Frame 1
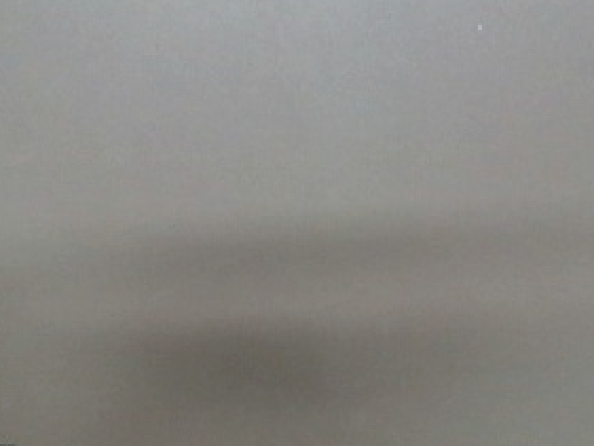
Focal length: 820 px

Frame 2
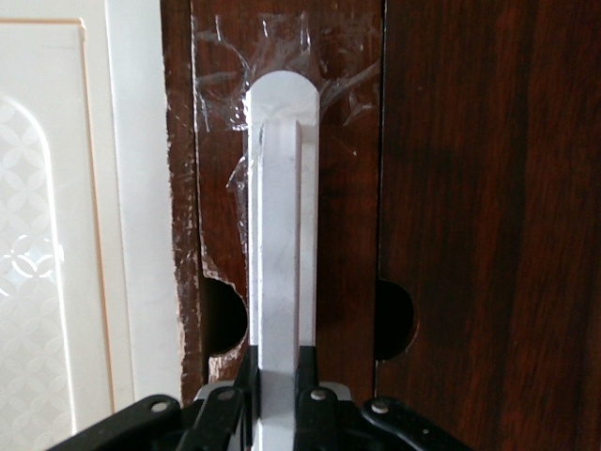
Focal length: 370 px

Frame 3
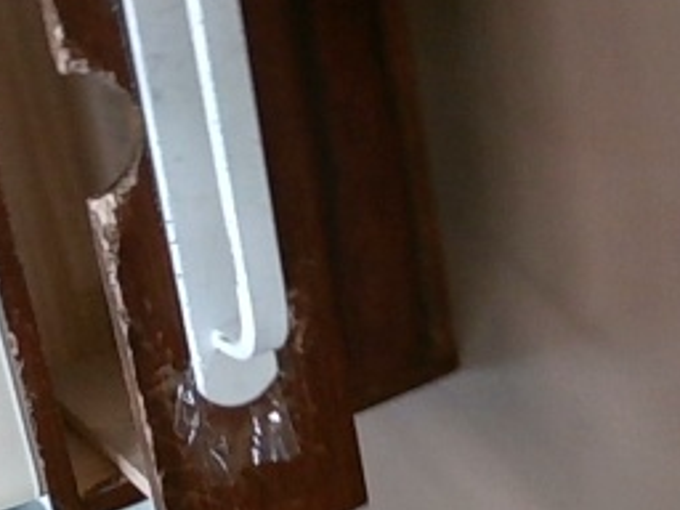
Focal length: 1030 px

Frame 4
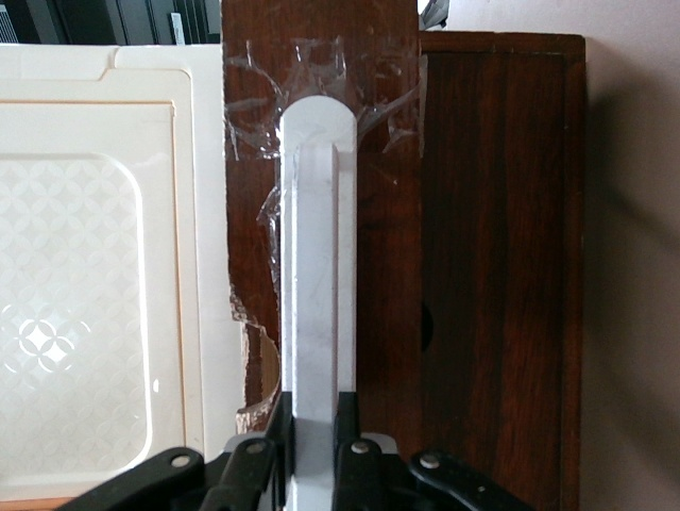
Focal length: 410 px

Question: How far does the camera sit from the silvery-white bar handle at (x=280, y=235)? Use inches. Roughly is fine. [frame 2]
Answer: 5 inches or so.

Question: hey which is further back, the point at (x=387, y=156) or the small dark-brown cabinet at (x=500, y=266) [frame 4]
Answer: The small dark-brown cabinet at (x=500, y=266) is more distant.

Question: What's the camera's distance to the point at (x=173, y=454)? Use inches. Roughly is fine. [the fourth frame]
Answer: Roughly 4 inches.

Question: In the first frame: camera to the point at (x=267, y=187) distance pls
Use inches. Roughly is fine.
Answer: The point at (x=267, y=187) sits about 22 inches away.

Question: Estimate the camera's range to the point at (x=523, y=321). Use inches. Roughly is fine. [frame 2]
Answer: It's 7 inches away.

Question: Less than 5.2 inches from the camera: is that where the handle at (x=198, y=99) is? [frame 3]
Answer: No

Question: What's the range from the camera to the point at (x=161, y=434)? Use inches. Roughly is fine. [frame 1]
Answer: Around 24 inches.

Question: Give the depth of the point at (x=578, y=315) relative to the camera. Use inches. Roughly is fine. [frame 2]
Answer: It's about 7 inches away.

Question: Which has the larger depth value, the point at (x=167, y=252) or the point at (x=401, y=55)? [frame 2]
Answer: The point at (x=167, y=252) is deeper.

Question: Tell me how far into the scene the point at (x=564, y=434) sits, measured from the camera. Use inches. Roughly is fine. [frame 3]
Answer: Roughly 19 inches.

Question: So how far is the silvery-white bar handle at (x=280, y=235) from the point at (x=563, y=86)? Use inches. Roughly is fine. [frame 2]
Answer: It comes to 5 inches.

